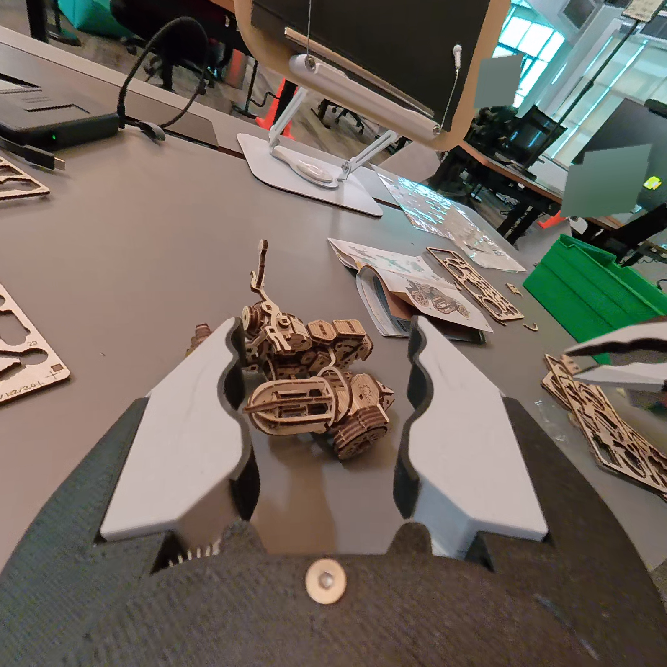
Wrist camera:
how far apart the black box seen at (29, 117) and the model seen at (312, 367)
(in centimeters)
32.9 cm
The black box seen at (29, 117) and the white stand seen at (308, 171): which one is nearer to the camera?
the black box
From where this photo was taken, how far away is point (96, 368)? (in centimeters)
18.8 cm
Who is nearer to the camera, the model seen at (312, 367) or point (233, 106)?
the model seen at (312, 367)
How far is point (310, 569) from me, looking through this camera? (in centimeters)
5.0 cm
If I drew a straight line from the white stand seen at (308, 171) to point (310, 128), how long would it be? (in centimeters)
373.1 cm
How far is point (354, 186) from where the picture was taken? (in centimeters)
61.7 cm
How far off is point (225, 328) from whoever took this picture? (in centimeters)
12.0 cm
